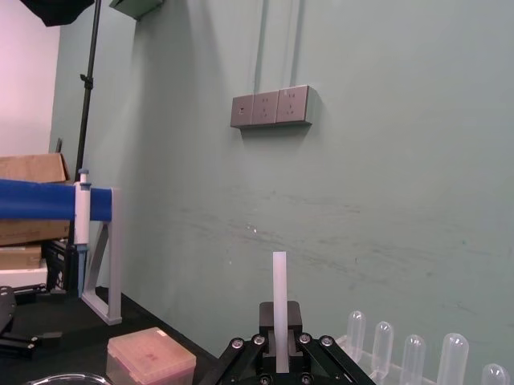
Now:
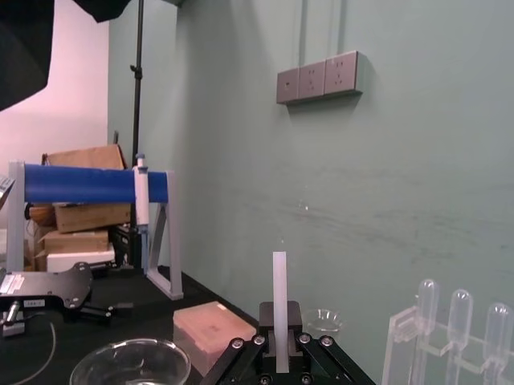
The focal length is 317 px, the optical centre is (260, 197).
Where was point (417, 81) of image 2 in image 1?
[360, 118]
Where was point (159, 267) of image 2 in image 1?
[97, 288]
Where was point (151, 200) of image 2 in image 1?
[92, 219]
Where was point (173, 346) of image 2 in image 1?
[103, 380]
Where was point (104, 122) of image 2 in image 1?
[46, 128]
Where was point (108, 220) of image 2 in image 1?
[43, 234]
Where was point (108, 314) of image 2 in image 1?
[31, 346]
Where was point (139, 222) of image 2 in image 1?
[77, 241]
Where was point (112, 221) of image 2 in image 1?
[46, 236]
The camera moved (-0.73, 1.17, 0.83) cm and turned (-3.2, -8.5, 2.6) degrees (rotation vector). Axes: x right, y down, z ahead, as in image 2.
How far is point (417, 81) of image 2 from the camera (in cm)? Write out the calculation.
In image 1: (360, 118)
Lens distortion: small
Without the rotation = (360, 118) rotated by (3.2, 8.5, -2.6) degrees = (412, 87)
Parallax in y = 87 − 81 = 6 px, too small to triangulate
Depth ≈ 63.7 cm
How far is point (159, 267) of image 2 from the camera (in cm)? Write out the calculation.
In image 1: (97, 288)
Lens distortion: small
Without the rotation = (97, 288) rotated by (3.2, 8.5, -2.6) degrees = (158, 270)
Parallax in y = 270 − 267 = 3 px, too small to triangulate
Depth ≈ 86.6 cm
